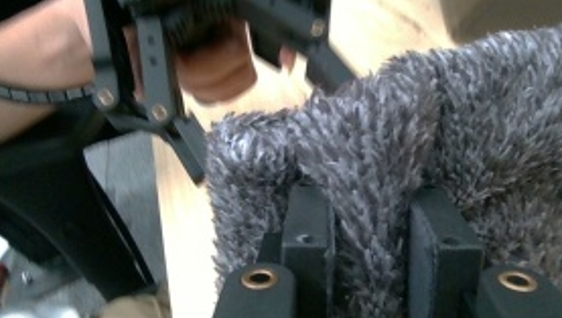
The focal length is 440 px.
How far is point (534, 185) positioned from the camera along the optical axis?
0.310 feet

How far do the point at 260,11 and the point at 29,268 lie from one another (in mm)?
1497

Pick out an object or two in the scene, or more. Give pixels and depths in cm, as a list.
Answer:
- grey fuzzy fabric (498, 106): 8.7 cm

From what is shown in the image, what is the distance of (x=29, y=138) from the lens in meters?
0.384

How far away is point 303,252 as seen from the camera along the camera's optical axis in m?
0.071

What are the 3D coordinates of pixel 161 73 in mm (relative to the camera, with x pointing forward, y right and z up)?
(184, -48, 34)

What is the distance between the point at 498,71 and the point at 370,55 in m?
0.312

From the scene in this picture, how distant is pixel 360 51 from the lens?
1.303 feet

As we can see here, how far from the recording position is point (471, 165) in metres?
0.090

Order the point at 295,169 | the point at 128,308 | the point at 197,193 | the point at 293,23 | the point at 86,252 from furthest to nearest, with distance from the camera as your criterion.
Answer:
the point at 86,252 → the point at 128,308 → the point at 197,193 → the point at 293,23 → the point at 295,169

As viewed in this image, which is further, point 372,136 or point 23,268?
point 23,268

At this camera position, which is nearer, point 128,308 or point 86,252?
point 128,308

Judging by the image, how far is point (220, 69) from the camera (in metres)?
0.237

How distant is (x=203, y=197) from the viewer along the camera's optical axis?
0.337 metres

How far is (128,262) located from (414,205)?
529 millimetres

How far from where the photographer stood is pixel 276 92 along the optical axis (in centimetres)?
40.1

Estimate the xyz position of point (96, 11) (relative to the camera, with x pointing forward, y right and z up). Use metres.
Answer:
(0.196, -0.078, 0.063)

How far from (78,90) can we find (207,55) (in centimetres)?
17.1
